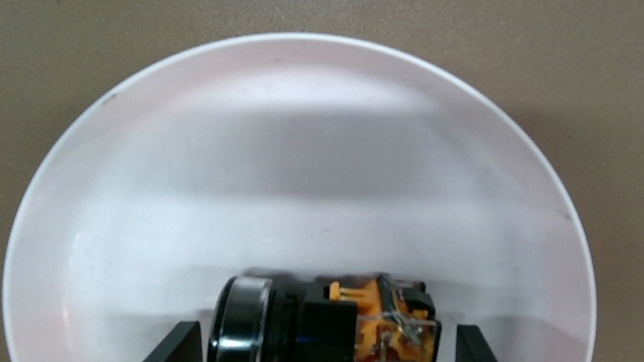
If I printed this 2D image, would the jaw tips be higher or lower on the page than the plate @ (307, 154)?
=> lower
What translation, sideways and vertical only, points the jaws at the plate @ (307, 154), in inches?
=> left: 0.3 / up: 2.7
